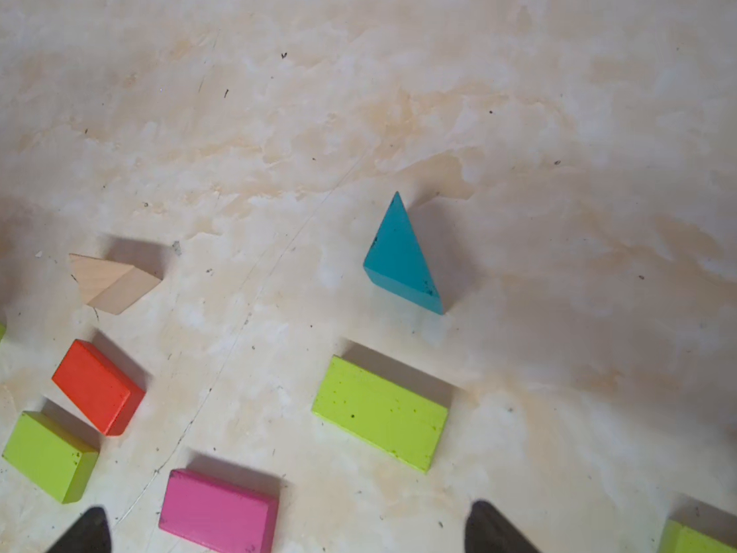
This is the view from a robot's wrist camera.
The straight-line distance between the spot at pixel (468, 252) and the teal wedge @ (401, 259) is 44 mm.
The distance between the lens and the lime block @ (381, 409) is 217 mm.
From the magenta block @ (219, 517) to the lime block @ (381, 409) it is 97 mm.
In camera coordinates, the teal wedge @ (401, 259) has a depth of 221 mm.
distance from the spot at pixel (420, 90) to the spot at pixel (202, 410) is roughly 221 mm
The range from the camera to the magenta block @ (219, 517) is 213 mm.
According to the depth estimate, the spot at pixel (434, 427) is 211 mm from the camera.
